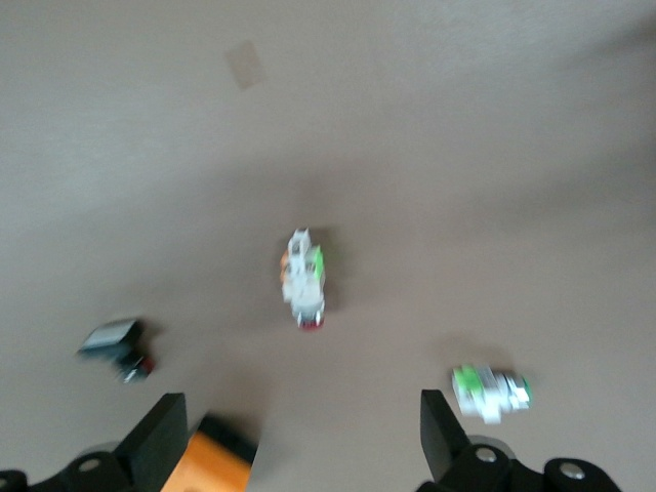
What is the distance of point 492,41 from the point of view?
276 millimetres

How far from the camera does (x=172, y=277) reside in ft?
1.208

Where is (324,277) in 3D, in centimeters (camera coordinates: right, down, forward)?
(-0.6, 2.4, 35.2)

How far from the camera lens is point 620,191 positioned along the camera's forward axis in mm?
304

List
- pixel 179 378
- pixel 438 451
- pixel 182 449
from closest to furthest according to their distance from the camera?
1. pixel 438 451
2. pixel 182 449
3. pixel 179 378

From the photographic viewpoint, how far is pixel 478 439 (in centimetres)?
40.5

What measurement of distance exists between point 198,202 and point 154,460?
9.76 inches

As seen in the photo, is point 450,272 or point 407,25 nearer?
point 407,25

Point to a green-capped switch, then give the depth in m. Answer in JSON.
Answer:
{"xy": [492, 392], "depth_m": 0.342}

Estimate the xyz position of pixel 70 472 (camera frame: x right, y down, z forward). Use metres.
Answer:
(-0.067, 0.057, 0.101)

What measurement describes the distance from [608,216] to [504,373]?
0.163m

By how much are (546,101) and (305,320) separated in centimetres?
24.8

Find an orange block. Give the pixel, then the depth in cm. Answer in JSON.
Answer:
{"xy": [209, 461], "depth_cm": 38.2}

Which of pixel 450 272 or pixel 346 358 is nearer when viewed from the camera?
pixel 450 272

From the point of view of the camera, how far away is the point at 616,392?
37.0cm

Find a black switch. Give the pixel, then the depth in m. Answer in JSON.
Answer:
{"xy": [115, 342], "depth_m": 0.361}

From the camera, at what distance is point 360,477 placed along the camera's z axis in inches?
17.34

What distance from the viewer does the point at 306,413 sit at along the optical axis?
1.358 ft

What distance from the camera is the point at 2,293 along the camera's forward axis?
392 mm

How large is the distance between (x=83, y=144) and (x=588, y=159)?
1.324 feet
